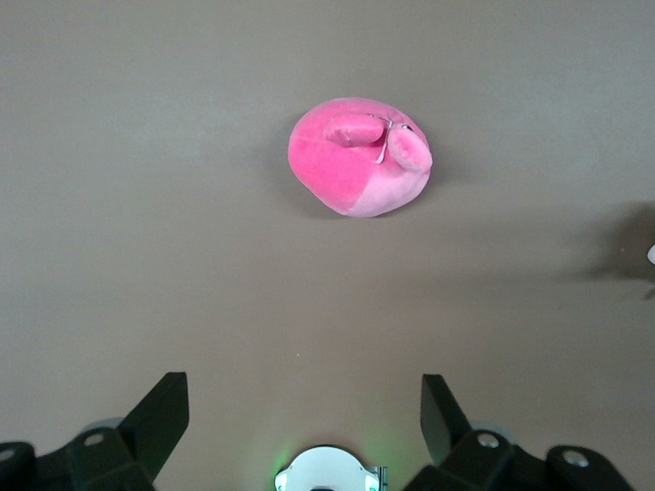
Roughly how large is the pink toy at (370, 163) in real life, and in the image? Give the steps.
Actual size: about 17.4 cm
Edge pixels: (312, 109), (410, 201)
Apparent size = sqrt((410 - 312)^2 + (201 - 109)^2) = 134 px
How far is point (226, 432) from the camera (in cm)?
70.5
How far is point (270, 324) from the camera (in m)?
0.66
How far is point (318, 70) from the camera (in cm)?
57.2
